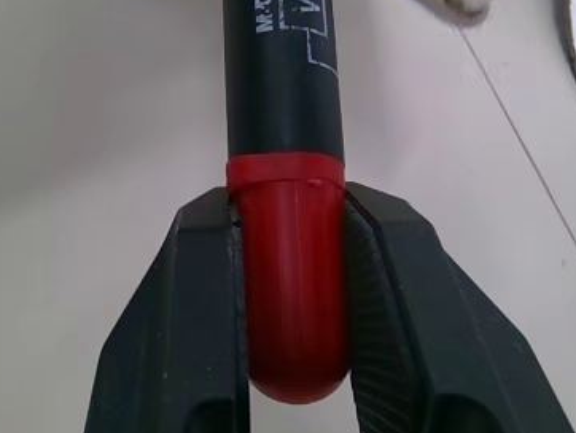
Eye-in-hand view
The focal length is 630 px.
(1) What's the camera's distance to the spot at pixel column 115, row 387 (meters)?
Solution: 0.062 m.
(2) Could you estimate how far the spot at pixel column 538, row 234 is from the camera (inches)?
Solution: 11.2 in.
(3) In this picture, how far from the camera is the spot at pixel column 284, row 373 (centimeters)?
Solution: 8.3 cm.
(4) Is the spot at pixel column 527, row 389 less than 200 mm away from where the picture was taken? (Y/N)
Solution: Y.
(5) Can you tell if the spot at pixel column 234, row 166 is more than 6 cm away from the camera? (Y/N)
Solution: Y.
